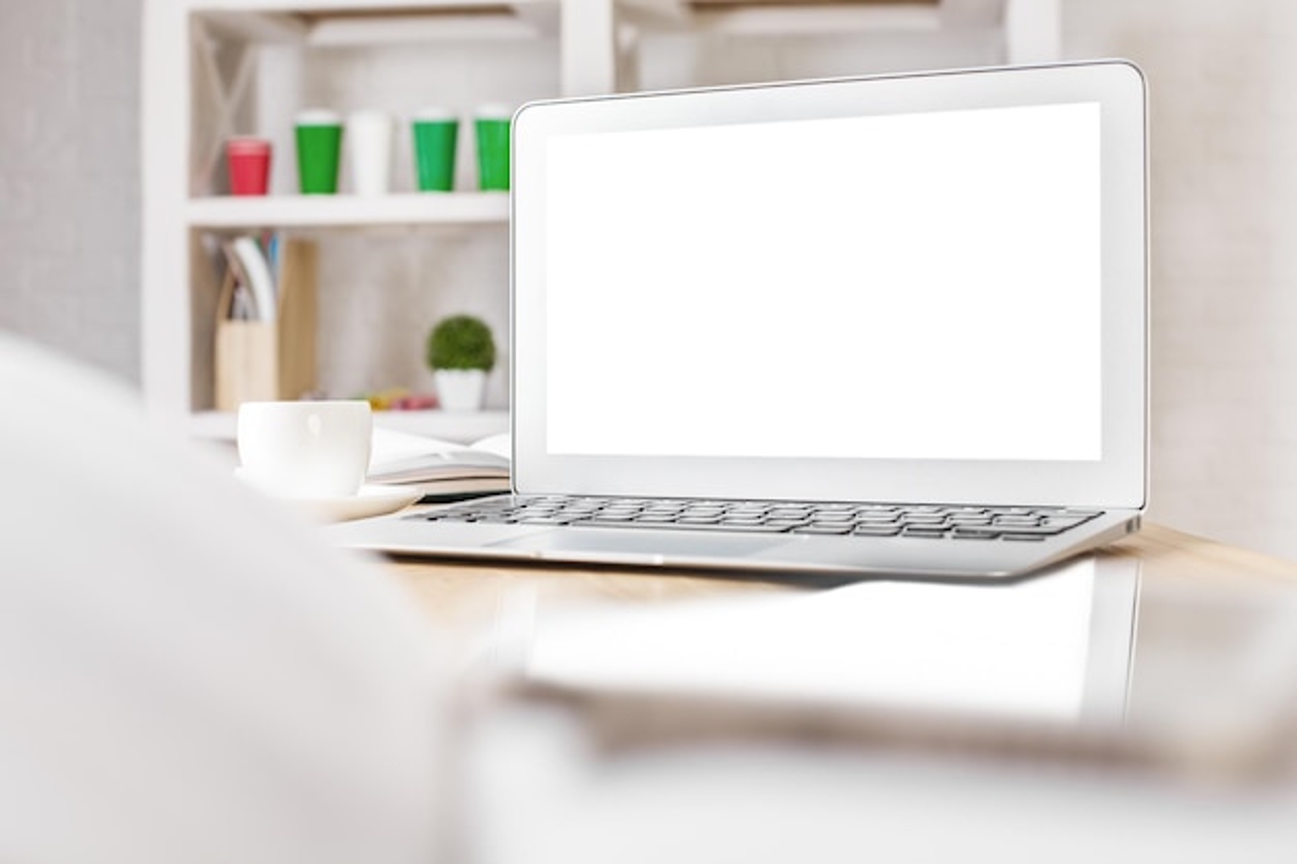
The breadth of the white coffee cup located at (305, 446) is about 0.08 m.
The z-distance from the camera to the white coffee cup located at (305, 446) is 1.26 m.
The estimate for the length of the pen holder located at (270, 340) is 0.24 m.
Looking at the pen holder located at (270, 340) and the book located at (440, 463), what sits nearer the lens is the book.
